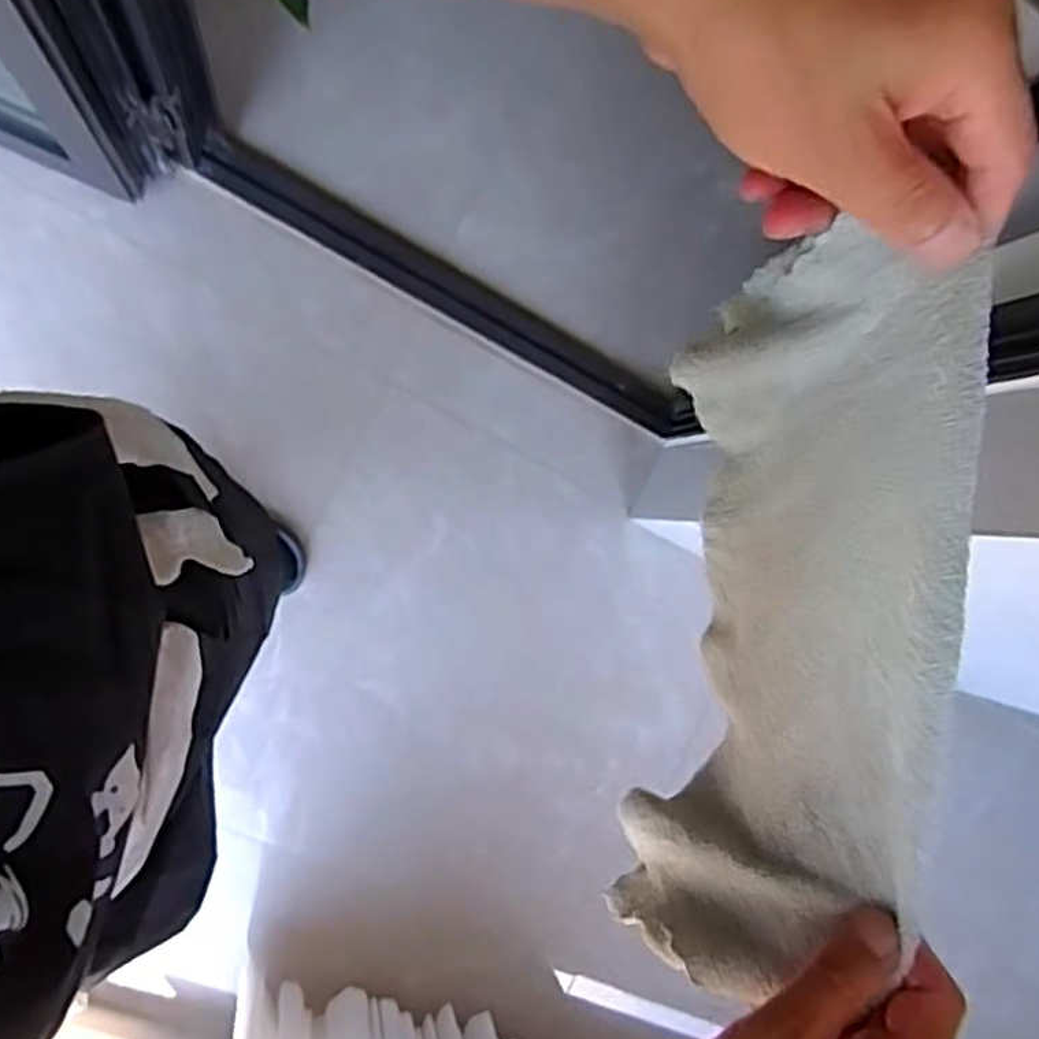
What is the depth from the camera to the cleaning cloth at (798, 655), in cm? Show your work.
Edges: (848, 219), (753, 1002)
Actual span across the view ~ 33.6 cm
Apparent span = sqrt((848 - 753)**2 + (1002 - 219)**2) = 789 px
Focal length ~ 840 px
Distance = focal length * actual span / apparent span = 840 * 33.6 / 789 = 35.8 cm
